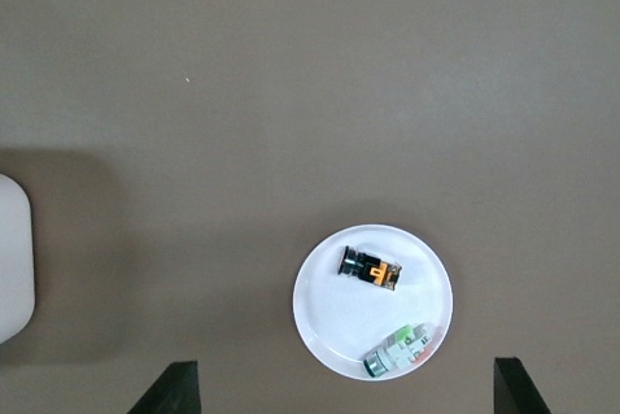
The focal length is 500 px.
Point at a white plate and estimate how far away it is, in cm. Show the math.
Location: (330, 313)
Edges: (292, 303), (453, 303)
Size in pixels = 453 - 292 = 161 px
Real size: about 18.6 cm
Distance = focal length * real size / size in pixels = 500 * 18.6 / 161 = 57.8 cm
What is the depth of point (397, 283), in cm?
58.9
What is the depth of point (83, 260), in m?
0.591
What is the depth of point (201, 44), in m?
0.572
